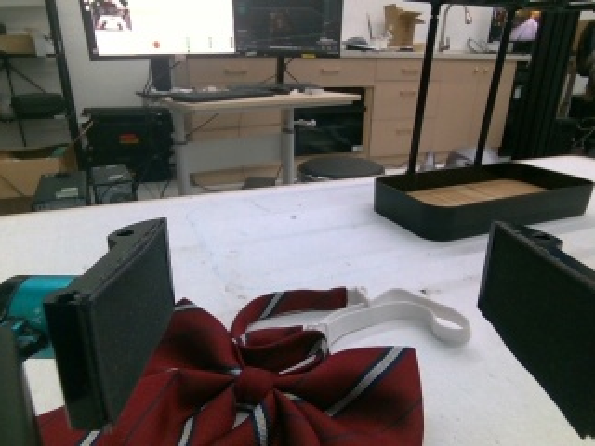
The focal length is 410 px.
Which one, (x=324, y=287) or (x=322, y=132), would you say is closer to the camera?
(x=324, y=287)

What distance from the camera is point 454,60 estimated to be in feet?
9.806

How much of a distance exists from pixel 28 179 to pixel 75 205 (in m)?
0.999

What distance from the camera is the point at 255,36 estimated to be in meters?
1.790

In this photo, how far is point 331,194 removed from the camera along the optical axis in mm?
444

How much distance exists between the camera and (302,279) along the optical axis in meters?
0.271

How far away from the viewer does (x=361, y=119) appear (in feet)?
10.083

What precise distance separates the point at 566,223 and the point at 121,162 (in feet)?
8.759

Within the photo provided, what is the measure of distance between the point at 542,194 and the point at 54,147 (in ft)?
8.221

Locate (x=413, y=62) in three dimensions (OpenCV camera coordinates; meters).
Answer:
(0.820, -1.139, 2.872)

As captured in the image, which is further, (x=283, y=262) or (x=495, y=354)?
(x=283, y=262)

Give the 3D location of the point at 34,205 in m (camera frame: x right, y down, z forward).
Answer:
(-0.857, -0.058, 1.283)

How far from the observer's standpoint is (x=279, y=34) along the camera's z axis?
5.994ft

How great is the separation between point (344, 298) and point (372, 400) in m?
0.083

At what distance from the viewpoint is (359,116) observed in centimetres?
305.4

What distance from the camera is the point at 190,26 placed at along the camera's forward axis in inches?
62.40

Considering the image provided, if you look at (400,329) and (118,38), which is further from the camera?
(118,38)

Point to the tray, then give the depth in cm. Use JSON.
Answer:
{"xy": [488, 210], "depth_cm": 33.6}

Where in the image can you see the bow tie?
(283,394)
